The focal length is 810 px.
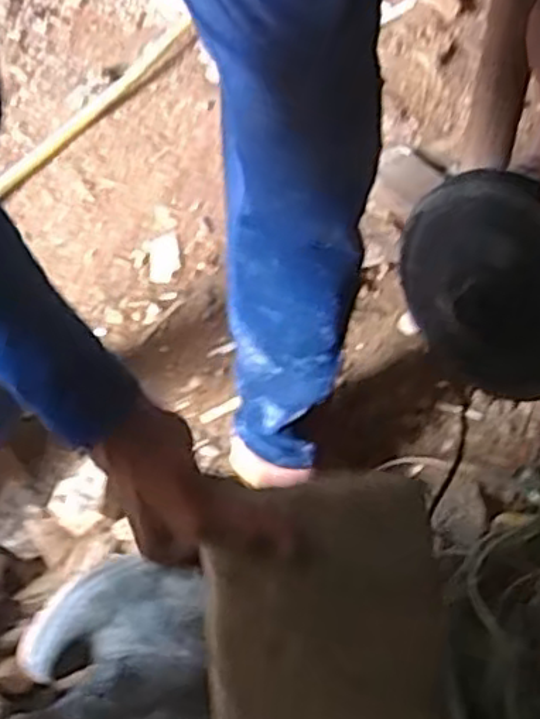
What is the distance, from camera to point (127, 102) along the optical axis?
4.723ft

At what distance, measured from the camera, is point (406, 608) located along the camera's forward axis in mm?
502

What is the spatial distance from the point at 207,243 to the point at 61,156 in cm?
30.3

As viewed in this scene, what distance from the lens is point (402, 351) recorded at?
1125 millimetres

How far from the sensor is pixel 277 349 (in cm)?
78.9

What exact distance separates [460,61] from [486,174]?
1.067 metres

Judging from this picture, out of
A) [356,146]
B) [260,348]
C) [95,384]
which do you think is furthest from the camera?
[260,348]

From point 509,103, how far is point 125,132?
644mm

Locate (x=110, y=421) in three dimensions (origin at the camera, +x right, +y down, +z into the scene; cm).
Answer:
(-9.6, 3.9, 49.6)

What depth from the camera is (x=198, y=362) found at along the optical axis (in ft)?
3.715

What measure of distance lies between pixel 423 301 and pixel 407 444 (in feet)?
1.579

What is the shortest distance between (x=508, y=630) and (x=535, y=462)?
247 mm

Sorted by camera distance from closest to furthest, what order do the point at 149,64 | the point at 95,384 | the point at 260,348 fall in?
the point at 95,384 < the point at 260,348 < the point at 149,64

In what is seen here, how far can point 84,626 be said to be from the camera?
2.665ft

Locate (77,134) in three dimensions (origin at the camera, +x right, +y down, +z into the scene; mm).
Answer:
(-311, -357, 1398)

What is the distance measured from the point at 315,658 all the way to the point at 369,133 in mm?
384

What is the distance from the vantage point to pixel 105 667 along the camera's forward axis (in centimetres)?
83.1

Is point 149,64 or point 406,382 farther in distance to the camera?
point 149,64

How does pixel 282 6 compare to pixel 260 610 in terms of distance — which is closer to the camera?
pixel 260 610

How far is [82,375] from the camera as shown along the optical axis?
48.4 centimetres

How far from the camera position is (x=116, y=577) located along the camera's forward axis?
82.8 centimetres

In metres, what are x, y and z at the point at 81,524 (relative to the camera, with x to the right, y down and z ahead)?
(-0.227, 0.199, 0.967)

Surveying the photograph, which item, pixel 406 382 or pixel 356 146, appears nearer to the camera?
pixel 356 146
